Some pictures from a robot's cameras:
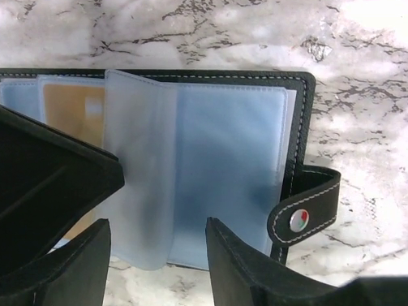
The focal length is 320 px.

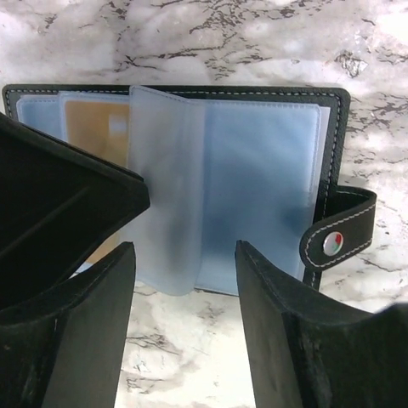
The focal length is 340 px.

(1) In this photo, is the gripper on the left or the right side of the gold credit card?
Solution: Right
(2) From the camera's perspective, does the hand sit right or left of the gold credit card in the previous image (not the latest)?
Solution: Right
